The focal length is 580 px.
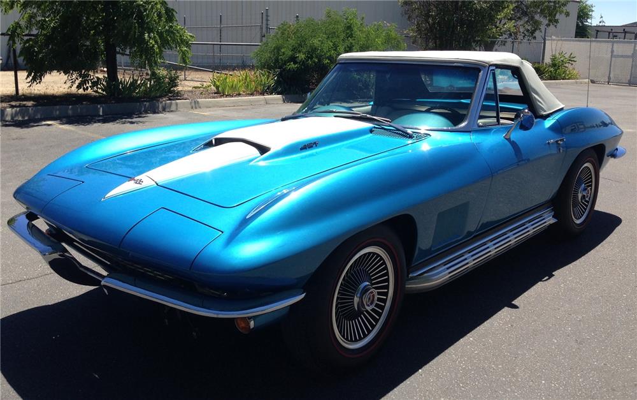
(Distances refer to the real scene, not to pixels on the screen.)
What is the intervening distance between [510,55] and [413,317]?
2.07m

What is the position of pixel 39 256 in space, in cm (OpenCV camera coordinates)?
(-199, 40, 414)

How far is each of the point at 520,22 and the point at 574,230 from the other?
21.9 meters

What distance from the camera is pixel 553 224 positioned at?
454 cm

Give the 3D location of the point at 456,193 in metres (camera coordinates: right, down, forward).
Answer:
(0.76, -0.04, 3.21)

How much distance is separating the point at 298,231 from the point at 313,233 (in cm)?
7

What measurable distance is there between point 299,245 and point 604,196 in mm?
4881

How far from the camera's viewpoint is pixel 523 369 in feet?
9.61

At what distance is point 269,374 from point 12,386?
3.86 ft

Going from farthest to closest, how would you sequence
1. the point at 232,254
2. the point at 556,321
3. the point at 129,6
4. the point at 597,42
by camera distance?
1. the point at 597,42
2. the point at 129,6
3. the point at 556,321
4. the point at 232,254

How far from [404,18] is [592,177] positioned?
22868mm

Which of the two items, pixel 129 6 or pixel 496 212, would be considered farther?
pixel 129 6

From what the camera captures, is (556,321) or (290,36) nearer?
(556,321)

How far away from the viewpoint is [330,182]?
8.80 ft

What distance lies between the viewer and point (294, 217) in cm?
246

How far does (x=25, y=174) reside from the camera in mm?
6281

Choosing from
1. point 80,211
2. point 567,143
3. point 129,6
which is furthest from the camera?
point 129,6

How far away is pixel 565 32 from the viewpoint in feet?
109

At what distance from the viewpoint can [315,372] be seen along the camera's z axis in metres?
2.69

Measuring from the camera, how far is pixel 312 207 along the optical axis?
2.53 m

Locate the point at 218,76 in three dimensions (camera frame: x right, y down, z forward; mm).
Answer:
(-2503, -3102, 14578)

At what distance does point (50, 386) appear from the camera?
266 cm

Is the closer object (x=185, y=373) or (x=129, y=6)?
(x=185, y=373)
